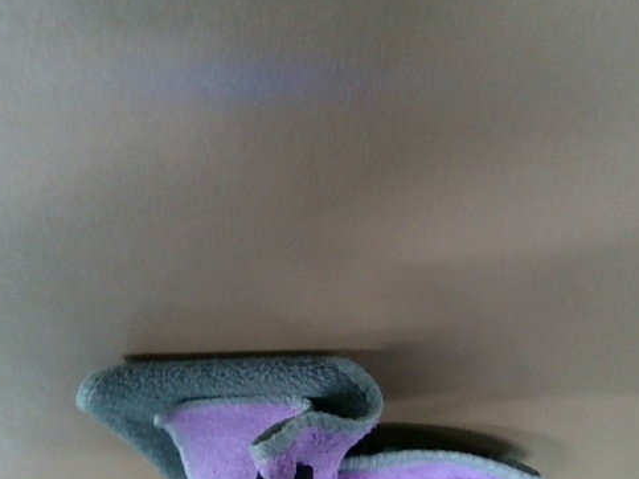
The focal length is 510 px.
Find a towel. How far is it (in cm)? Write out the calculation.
Pixel: (216, 421)
Opposite edges: (102, 423), (541, 478)
Apparent size = sqrt((541 - 102)**2 + (478 - 423)**2) = 442 px
Real size ~ 15.7 cm
Distance from the camera = focal length * real size / apparent size = 510 * 15.7 / 442 = 18.1 cm
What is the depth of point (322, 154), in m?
0.12
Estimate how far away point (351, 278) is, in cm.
14.0
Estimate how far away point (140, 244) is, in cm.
14.4
